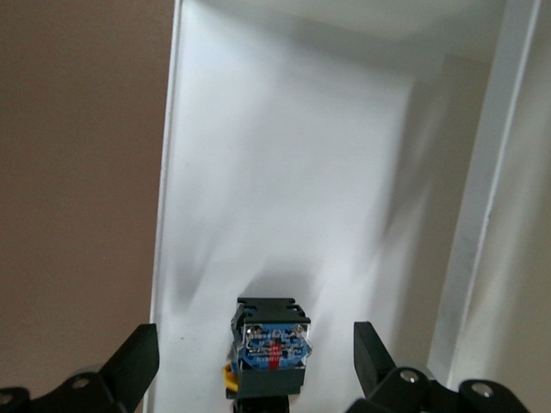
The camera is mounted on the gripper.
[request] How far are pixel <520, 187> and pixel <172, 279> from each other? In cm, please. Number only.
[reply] 18.0
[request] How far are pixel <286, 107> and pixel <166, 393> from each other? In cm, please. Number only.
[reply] 16.6
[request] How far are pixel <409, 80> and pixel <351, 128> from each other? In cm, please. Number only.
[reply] 4.2
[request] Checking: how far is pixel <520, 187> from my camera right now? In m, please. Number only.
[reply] 0.164
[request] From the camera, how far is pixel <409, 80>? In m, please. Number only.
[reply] 0.179
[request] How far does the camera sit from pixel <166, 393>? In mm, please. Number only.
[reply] 181
